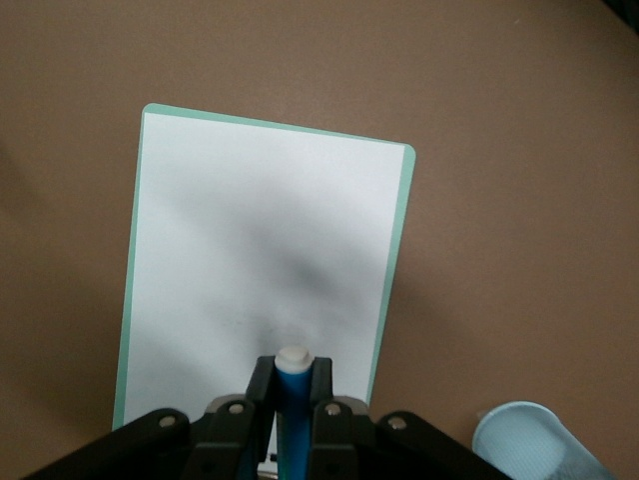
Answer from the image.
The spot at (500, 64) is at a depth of thirty centimetres.
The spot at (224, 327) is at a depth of thirty-three centimetres.
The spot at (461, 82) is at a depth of thirty centimetres.
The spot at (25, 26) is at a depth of thirty centimetres.
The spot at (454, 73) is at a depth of thirty centimetres.
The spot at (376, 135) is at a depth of thirty-one centimetres.
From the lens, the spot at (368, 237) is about thirty-two centimetres away.
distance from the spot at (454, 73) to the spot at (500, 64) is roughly four centimetres
